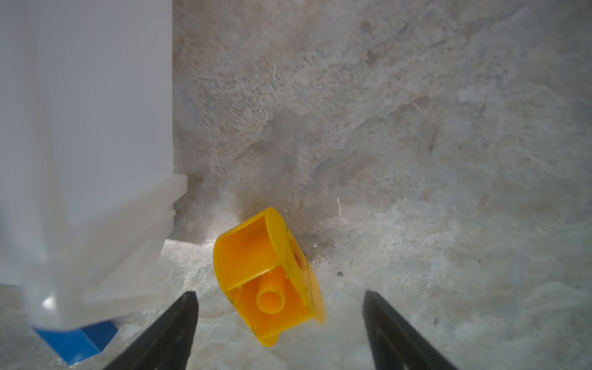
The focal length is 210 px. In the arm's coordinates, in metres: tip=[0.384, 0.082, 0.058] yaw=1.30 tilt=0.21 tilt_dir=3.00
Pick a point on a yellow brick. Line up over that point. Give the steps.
Yellow brick: at (256, 266)
Going straight down, the gripper lands at: (279, 300)
Gap right in the image ≈ -0.011 m
Gap up in the image ≈ 0.016 m
Image right, in the arm's axes = (cos(yaw), sin(yaw)) = (cos(1.30), sin(1.30)) = (0.267, 0.964)
Image up, in the arm's axes = (-sin(yaw), cos(yaw)) = (-0.964, 0.267)
Move = gap right · image right + gap up · image up = -0.011 · (0.267, 0.964) + 0.016 · (-0.964, 0.267) = (-0.018, -0.006) m
Goal = tip + move = (0.384, 0.082) + (-0.018, -0.006) = (0.366, 0.076) m
Length of the move = √((-0.018)² + (-0.006)²) = 0.019 m
Lined up to begin with (within 0.02 m)? 0.019 < 0.02, so yes
